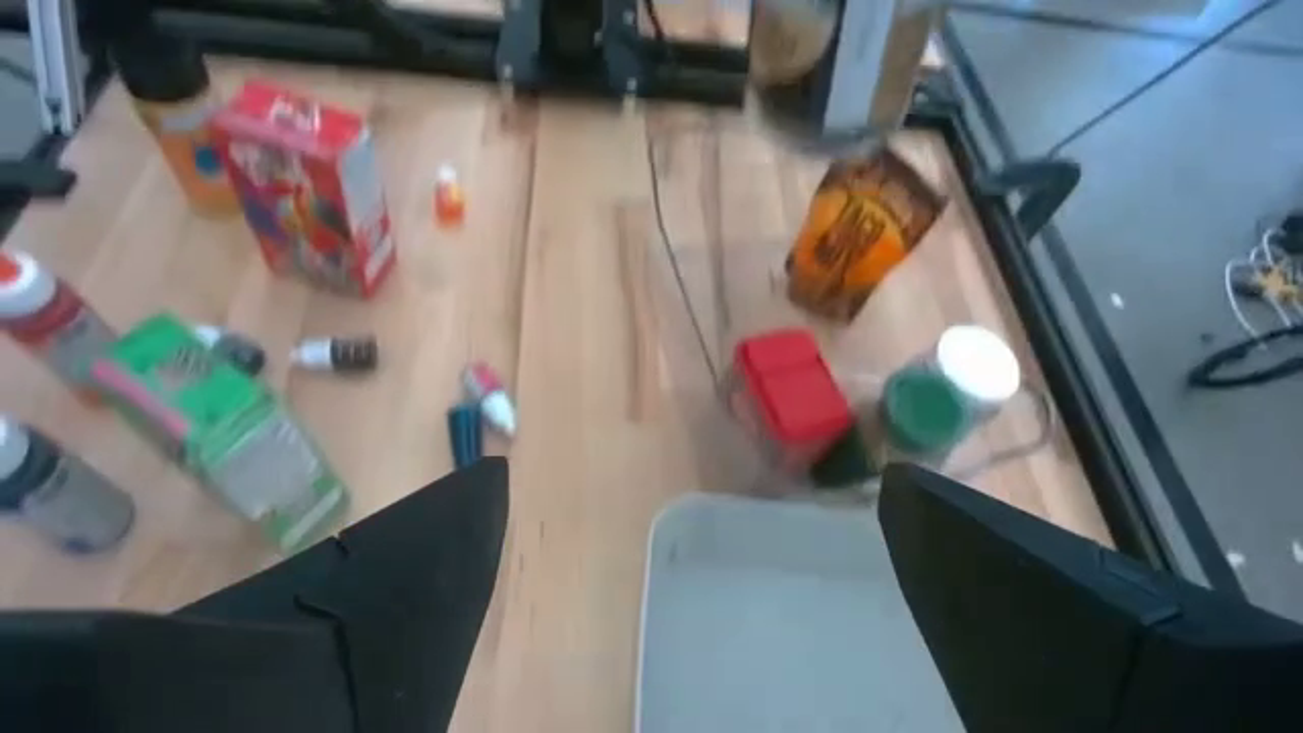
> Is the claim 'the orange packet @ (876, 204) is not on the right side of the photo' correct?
no
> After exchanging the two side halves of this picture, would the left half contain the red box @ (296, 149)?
no
